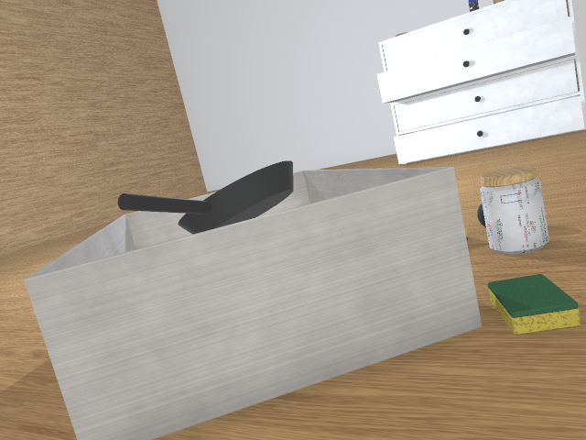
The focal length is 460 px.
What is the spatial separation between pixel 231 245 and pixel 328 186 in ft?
1.57

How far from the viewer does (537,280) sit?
50.3 centimetres

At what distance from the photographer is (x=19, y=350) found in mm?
776

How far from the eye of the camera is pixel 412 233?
1.480 feet

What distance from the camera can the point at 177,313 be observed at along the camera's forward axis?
40.8 cm

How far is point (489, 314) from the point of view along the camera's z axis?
50.2cm

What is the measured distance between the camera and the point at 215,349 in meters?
0.42

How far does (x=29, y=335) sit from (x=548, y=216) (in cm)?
97.3

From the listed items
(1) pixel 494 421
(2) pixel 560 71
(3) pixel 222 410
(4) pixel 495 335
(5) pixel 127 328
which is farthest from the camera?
(2) pixel 560 71

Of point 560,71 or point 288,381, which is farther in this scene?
point 560,71

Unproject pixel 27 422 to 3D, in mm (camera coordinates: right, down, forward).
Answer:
(-293, 222, 507)

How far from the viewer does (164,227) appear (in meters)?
0.97

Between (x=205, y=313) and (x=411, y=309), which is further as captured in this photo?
(x=411, y=309)

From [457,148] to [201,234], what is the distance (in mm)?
2091

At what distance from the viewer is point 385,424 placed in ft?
1.18

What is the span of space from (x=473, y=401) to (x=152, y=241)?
759 millimetres

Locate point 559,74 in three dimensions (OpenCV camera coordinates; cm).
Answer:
(121.7, -66.2, 209.7)
